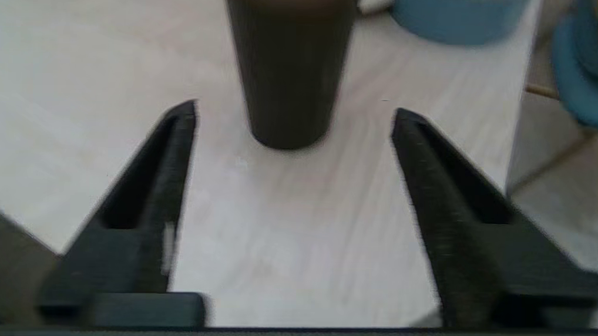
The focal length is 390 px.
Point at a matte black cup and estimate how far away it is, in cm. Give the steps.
Position in the image: (291, 64)
Edges: (237, 58), (349, 38)
Apparent size = sqrt((349 - 237)^2 + (58 - 38)^2) = 114 px
True size: about 7.0 cm
Depth = focal length * true size / apparent size = 390 * 7.0 / 114 = 23.9 cm
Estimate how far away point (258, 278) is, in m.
0.231
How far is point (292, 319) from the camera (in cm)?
21.2
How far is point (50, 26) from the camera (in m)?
0.473
